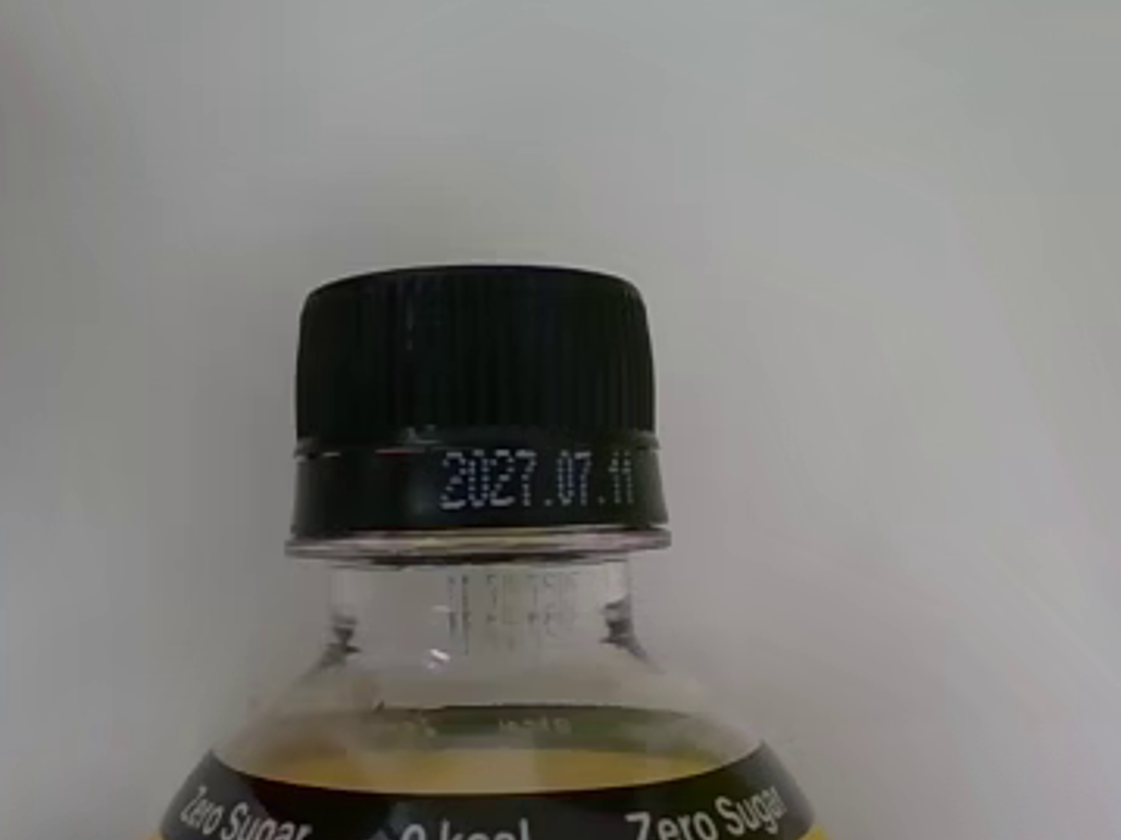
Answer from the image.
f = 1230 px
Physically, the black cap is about 3.3 cm in length.
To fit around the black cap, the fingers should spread 2.3 cm.
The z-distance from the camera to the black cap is 10.4 cm.
